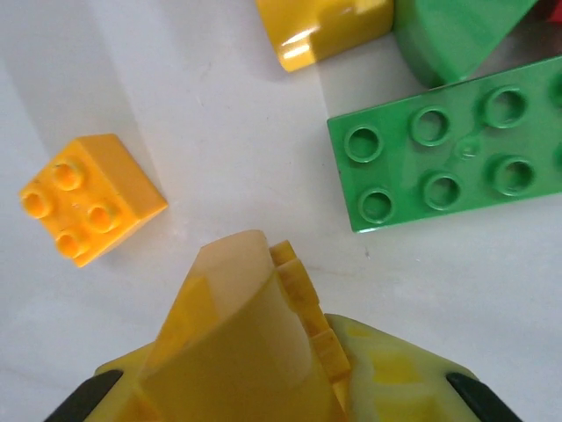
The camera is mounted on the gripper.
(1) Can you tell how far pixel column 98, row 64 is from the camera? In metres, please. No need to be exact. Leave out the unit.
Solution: 0.11
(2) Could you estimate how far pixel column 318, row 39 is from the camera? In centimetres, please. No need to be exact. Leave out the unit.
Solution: 9
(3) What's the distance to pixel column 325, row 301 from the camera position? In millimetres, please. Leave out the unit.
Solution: 123
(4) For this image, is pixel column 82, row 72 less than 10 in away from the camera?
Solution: Yes.
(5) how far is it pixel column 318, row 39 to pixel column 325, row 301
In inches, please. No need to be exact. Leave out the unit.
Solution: 3
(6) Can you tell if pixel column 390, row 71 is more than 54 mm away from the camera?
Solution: Yes.
